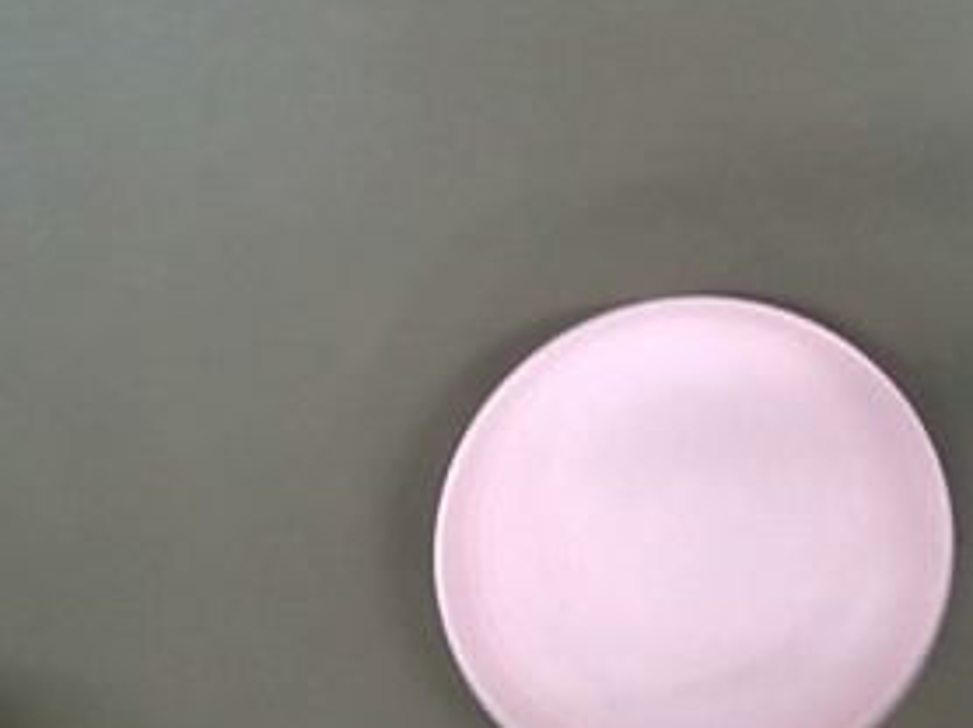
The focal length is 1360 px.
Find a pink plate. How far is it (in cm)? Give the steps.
Location: (694, 547)
Endpoints: (435, 551), (950, 551)
Size in the image = 950 − 435 = 515 px
Real size ≈ 19.9 cm
Distance from the camera = focal length × real size / size in the image = 1360 × 19.9 / 515 = 52.6 cm
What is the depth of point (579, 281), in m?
0.527
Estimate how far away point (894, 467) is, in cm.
53.0
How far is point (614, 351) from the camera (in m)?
0.523
